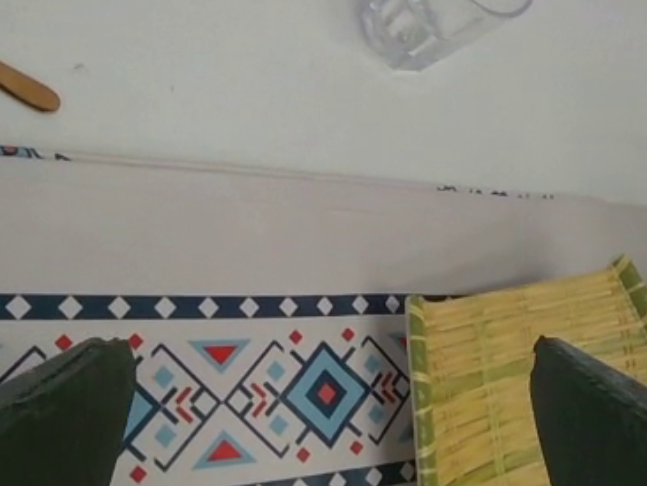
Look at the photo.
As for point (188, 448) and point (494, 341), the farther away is point (494, 341).
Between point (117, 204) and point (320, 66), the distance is 132 mm.
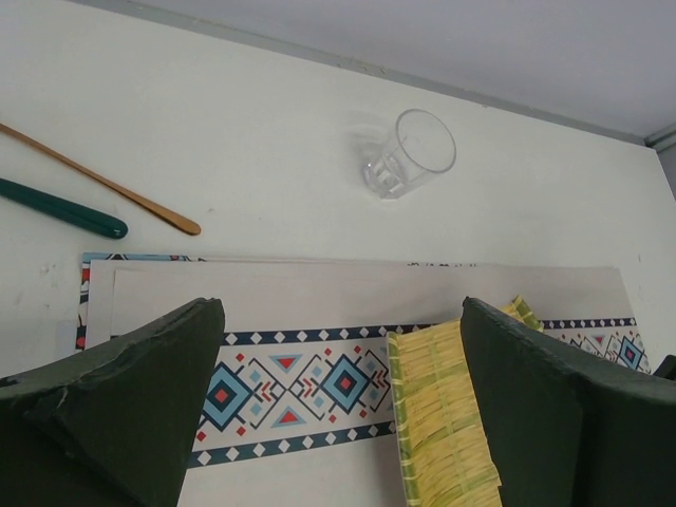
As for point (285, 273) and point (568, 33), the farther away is point (568, 33).
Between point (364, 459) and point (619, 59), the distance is 575 mm.
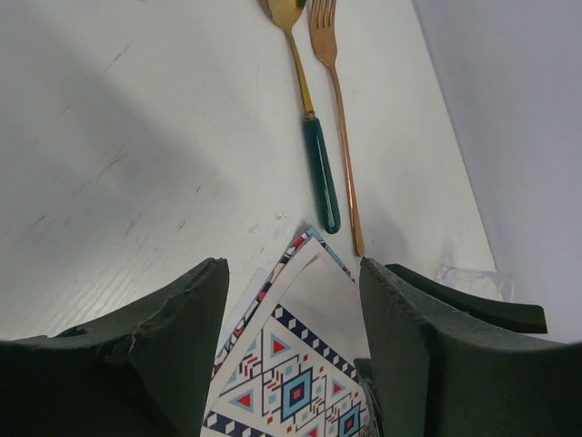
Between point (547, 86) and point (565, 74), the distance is 17 mm.
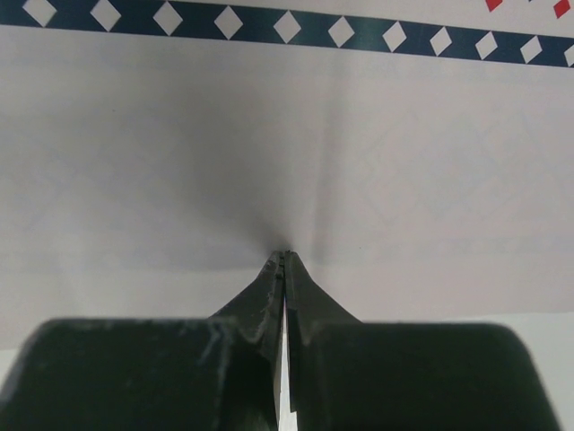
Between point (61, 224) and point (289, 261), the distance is 88 mm.
